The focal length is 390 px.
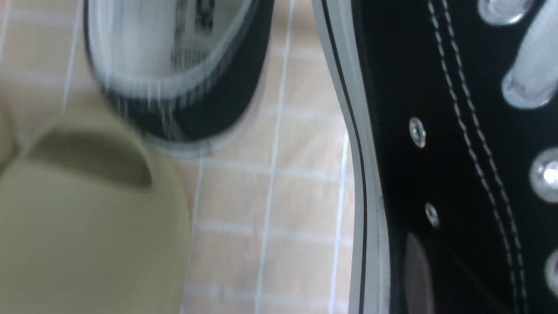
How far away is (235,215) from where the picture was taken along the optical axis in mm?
274

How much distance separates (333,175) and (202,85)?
16.1 cm

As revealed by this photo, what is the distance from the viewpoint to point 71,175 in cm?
22.9

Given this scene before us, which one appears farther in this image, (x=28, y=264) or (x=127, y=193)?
(x=127, y=193)

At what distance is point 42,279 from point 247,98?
0.461 ft

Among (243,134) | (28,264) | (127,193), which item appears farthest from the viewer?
(243,134)

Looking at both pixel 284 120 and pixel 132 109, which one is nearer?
pixel 132 109

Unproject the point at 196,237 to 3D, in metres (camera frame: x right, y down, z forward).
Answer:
(-0.062, 0.050, 0.272)

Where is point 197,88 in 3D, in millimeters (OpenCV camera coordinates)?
(-30, -25, 131)

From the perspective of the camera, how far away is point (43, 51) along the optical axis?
286 mm

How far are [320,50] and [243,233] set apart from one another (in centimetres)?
14.1

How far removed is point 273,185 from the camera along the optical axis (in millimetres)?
276

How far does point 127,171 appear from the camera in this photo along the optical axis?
25.0cm

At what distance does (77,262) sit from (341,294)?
16.2 cm

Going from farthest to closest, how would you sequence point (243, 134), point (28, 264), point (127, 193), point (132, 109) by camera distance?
point (243, 134) > point (127, 193) > point (28, 264) > point (132, 109)

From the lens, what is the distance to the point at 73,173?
0.231 meters

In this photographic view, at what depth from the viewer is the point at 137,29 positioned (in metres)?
0.148

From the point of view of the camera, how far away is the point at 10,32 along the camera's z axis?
28.7cm

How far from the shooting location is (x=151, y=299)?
0.748 ft

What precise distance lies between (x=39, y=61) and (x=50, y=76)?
1.4 centimetres

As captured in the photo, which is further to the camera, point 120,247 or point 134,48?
point 120,247

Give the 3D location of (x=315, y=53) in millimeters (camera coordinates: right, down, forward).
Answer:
(21, -80, 286)

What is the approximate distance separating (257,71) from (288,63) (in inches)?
5.34
